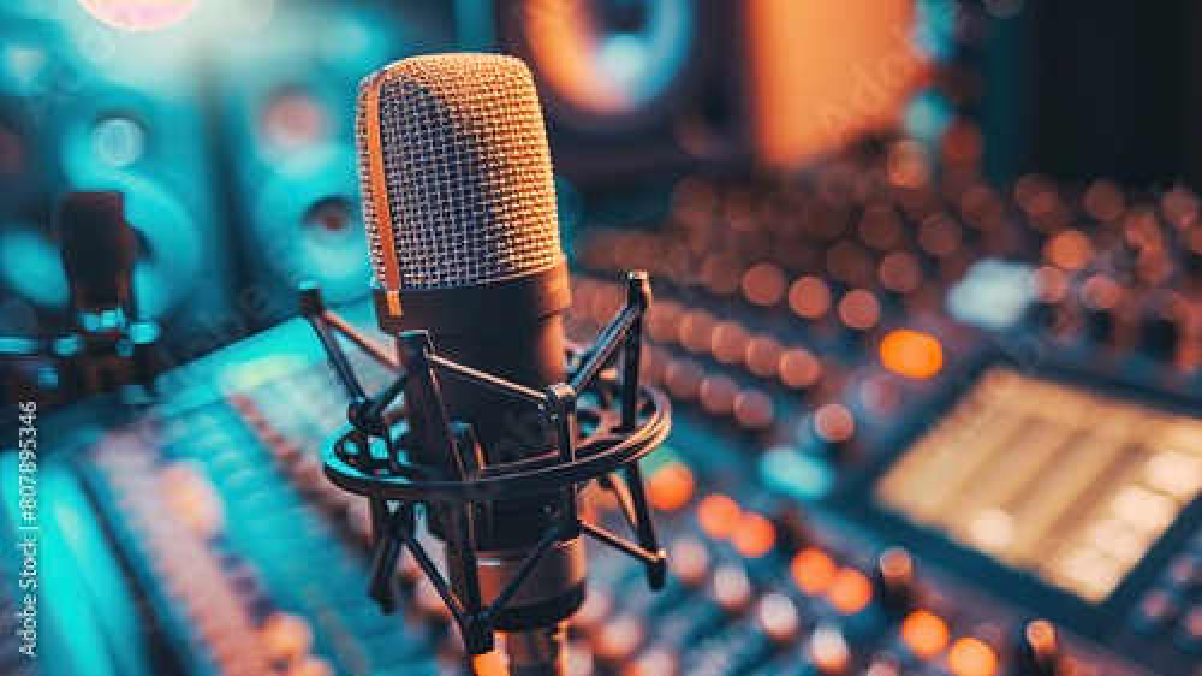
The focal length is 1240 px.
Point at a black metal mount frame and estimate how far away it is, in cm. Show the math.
Location: (465, 475)
Edge pixels: (325, 465), (662, 441)
Apparent size = √((662 − 325)² + (465 − 441)²) = 338 px
Physical size ≈ 9.3 cm
Distance = focal length × physical size ÷ apparent size = 1240 × 9.3 ÷ 338 = 34.1 cm
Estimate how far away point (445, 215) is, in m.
0.340
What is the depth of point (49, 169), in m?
0.495
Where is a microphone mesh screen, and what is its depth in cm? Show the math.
Location: (460, 172)
Edge pixels: (441, 56), (479, 282)
Apparent size = √((479 − 441)² + (282 − 56)²) = 229 px
Physical size ≈ 6.3 cm
Distance = focal length × physical size ÷ apparent size = 1240 × 6.3 ÷ 229 = 34.1 cm
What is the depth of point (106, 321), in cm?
49.0
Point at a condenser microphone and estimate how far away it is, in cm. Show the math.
Location: (474, 285)
Edge pixels: (436, 58), (542, 660)
Apparent size = √((542 − 436)² + (660 − 58)²) = 611 px
Physical size ≈ 16.9 cm
Distance = focal length × physical size ÷ apparent size = 1240 × 16.9 ÷ 611 = 34.3 cm
